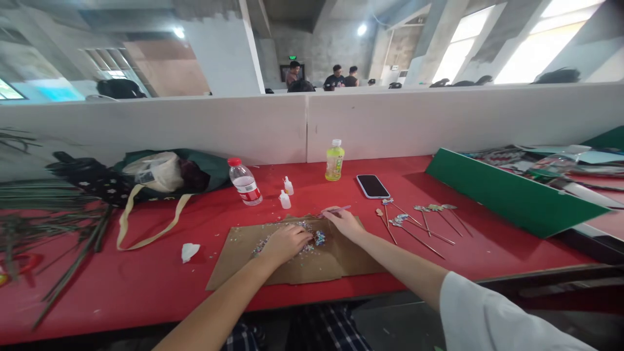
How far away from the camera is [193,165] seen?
0.562 metres

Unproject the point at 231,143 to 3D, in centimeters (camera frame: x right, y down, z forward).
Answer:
(-33.4, -19.7, 68.7)

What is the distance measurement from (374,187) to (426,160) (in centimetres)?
46.1

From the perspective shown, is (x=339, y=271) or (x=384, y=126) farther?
(x=384, y=126)

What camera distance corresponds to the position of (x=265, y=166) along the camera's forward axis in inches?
31.89

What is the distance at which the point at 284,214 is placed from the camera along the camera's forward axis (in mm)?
500

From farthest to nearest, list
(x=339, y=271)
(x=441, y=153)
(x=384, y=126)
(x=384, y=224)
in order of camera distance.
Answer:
(x=384, y=126) → (x=441, y=153) → (x=384, y=224) → (x=339, y=271)

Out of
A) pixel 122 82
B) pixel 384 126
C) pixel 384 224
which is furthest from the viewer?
pixel 122 82

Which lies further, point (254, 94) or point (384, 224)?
point (254, 94)

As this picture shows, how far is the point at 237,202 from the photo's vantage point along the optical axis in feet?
1.876

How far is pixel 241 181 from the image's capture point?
0.466m

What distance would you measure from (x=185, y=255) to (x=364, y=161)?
2.571 ft

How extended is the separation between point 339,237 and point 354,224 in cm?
8.5

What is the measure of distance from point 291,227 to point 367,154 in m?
0.606

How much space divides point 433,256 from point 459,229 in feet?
0.497

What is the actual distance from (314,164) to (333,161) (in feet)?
0.761

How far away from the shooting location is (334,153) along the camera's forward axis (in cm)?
56.3

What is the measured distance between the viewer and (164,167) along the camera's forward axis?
541mm

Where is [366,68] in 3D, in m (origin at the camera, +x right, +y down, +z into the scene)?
(2.022, -4.908, 5.292)

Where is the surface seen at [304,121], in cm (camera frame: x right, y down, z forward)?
(-0.7, -27.2, 57.5)

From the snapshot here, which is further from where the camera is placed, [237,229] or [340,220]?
[237,229]

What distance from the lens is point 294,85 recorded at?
0.939 meters

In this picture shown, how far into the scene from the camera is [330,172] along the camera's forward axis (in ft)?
2.033
